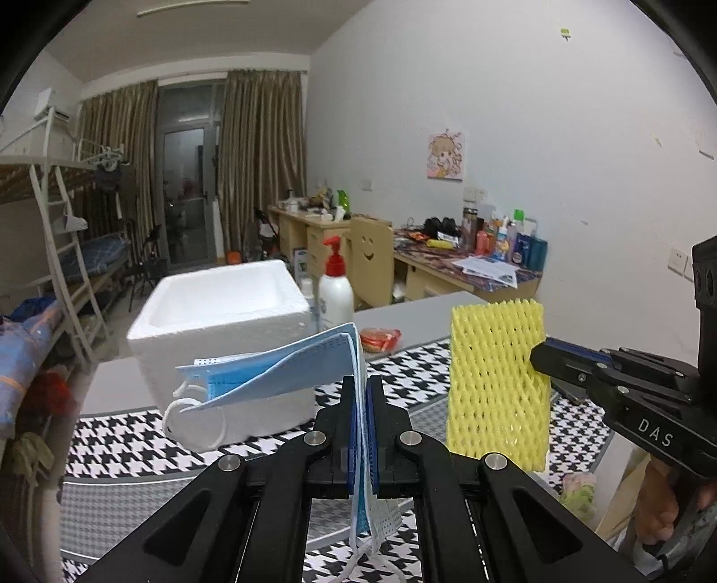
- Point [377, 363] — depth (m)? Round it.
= 0.4
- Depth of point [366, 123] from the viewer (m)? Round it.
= 2.0
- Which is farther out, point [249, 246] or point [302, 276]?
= point [249, 246]
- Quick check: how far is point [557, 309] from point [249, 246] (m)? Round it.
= 3.2
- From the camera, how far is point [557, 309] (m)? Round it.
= 1.0
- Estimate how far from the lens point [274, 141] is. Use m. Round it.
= 3.0
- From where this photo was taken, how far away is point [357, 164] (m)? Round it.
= 2.3
